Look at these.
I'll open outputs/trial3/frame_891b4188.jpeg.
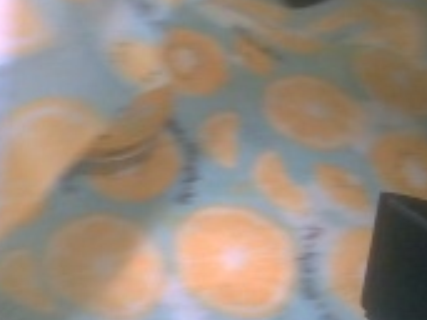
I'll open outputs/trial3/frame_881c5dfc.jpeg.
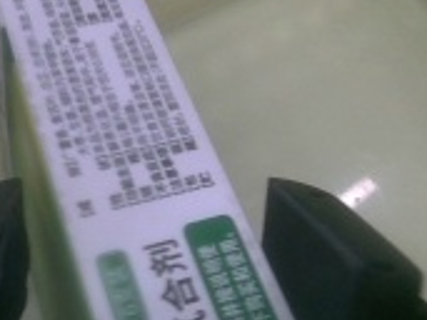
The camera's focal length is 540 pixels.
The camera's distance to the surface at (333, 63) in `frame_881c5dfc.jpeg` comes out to 22 centimetres.
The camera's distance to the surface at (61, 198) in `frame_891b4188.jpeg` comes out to 23 centimetres.
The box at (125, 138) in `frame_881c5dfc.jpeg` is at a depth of 8 centimetres.
